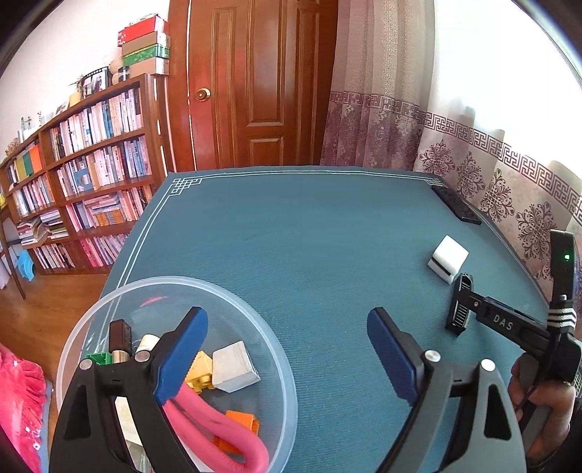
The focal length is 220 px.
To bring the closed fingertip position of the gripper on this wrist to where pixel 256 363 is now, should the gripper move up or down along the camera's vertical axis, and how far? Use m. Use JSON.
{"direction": "down", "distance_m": 0.057}

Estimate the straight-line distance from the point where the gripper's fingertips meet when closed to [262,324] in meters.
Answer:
0.051

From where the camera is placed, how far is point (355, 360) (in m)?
0.179

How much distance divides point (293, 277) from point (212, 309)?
0.101 meters

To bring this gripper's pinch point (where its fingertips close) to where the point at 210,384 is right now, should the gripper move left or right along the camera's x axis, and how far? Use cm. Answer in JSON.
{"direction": "left", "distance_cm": 5.8}

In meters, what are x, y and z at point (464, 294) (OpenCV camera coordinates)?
(0.197, 0.051, 0.186)

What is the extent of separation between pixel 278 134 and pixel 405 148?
26.77 inches

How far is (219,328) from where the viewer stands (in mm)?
191

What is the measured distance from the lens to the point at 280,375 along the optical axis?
0.137m

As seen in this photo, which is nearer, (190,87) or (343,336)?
(343,336)

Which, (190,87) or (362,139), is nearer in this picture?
(362,139)

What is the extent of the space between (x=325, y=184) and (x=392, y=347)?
1.331 ft

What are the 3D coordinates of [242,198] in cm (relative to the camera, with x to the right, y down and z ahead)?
(-8.0, -8.9, 38.7)

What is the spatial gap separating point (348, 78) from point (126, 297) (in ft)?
2.690

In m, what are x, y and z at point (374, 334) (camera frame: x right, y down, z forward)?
(0.043, 0.042, 0.097)

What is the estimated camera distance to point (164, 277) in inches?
7.66

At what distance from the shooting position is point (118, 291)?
6.95 inches

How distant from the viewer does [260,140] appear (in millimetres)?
1050

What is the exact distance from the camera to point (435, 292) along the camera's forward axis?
236mm

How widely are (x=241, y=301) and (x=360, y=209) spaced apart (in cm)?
27.6

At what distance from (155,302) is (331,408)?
19.0 cm

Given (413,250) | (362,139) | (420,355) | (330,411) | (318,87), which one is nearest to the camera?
(420,355)

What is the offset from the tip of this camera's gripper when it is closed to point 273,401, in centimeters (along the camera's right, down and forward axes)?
(-0.9, 7.3, 0.1)

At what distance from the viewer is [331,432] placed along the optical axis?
12.9 centimetres

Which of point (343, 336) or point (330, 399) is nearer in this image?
point (330, 399)

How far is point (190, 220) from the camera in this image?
335 mm

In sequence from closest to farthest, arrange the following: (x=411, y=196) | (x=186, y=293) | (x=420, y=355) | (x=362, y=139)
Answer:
(x=420, y=355), (x=186, y=293), (x=411, y=196), (x=362, y=139)
